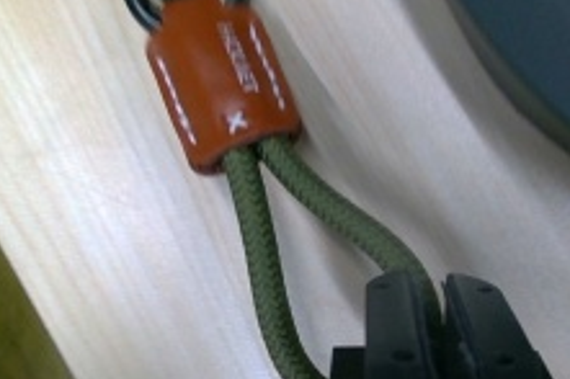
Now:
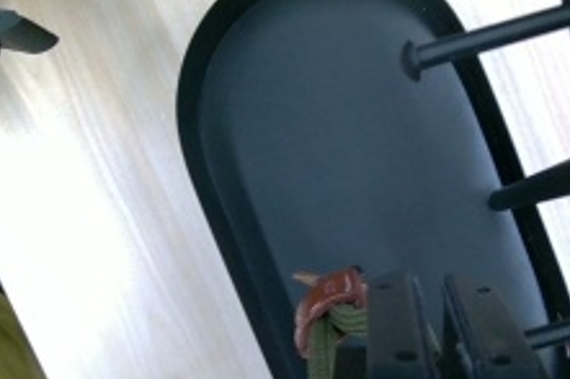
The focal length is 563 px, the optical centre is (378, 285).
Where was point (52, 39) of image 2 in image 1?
out of view
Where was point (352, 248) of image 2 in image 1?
out of view
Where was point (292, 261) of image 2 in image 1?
out of view
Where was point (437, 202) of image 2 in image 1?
out of view
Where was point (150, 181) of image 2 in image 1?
out of view
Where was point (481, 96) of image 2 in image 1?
out of view
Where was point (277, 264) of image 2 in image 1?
out of view
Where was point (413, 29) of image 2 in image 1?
out of view
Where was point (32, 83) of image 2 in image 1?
out of view
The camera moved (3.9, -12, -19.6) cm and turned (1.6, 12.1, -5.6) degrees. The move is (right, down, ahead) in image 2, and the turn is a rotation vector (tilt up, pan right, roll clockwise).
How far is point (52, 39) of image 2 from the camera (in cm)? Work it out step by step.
Same point in image 1: out of view, so can't triangulate
Estimated depth ≈ 21.1 cm
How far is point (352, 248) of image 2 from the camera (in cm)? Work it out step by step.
Same point in image 1: out of view, so can't triangulate
Estimated depth ≈ 30.5 cm
